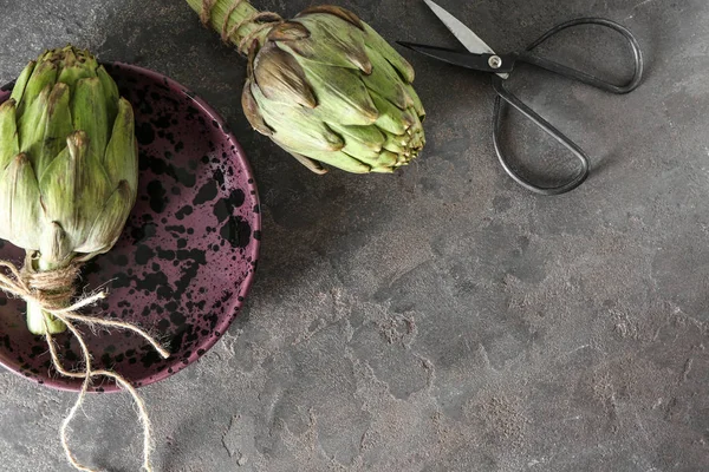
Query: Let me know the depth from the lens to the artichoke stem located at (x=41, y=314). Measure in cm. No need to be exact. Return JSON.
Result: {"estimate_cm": 68}
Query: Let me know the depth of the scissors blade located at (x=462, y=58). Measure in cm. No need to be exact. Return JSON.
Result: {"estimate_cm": 71}
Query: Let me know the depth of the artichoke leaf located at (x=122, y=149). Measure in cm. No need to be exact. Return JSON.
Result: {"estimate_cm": 65}
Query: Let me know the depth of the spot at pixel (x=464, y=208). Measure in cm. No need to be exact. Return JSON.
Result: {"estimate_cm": 75}
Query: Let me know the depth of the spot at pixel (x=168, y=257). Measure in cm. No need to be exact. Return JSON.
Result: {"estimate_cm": 72}
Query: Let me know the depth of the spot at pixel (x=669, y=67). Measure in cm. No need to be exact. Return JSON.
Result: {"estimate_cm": 75}
